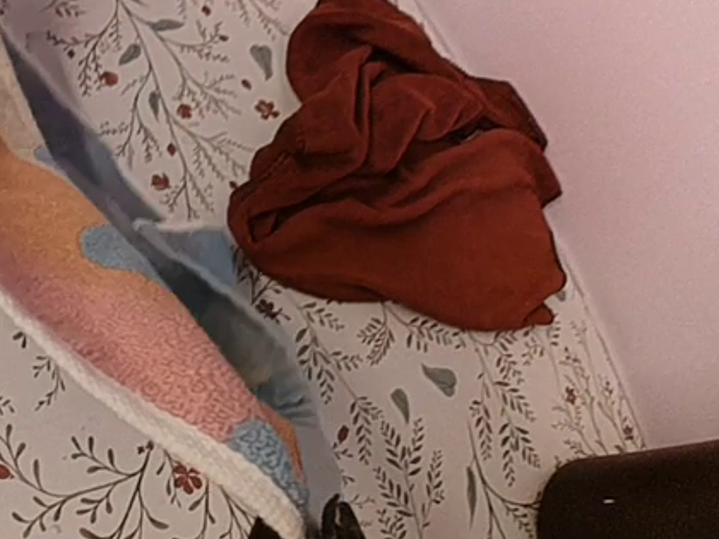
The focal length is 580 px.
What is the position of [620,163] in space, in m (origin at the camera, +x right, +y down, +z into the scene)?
(0.231, -0.089, 0.473)

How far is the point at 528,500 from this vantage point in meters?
0.393

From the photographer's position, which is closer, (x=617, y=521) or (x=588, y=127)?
(x=617, y=521)

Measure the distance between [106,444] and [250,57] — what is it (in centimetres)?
27.7

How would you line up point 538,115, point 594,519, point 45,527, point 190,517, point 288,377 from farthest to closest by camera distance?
point 538,115 → point 594,519 → point 288,377 → point 190,517 → point 45,527

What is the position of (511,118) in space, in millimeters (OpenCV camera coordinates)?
(139, -134, 506)

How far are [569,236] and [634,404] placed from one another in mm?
175

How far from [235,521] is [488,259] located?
26.5 centimetres

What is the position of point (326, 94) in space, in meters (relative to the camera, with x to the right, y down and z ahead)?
(-0.020, -0.109, 0.353)

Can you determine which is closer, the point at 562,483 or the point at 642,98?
the point at 562,483

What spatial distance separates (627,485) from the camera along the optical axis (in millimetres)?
345

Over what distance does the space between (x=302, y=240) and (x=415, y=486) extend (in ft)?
0.550

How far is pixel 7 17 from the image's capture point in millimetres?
294

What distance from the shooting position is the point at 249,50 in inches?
15.51

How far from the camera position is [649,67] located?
424 millimetres

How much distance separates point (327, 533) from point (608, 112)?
0.475 metres

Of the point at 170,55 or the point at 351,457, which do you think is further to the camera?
the point at 170,55

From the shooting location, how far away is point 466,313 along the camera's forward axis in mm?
406

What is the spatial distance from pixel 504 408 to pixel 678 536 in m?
0.158

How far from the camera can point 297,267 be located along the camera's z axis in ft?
1.119

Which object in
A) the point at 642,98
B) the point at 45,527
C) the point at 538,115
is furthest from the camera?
the point at 538,115

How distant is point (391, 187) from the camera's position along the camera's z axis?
400 millimetres

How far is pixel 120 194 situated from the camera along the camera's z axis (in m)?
0.304
